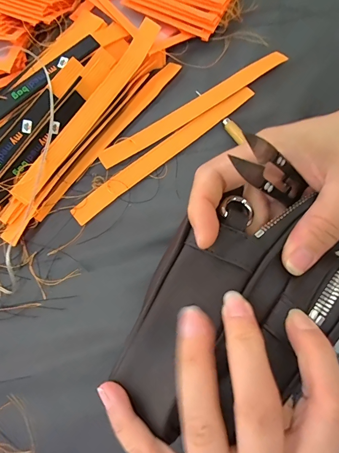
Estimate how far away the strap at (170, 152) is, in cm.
32.0
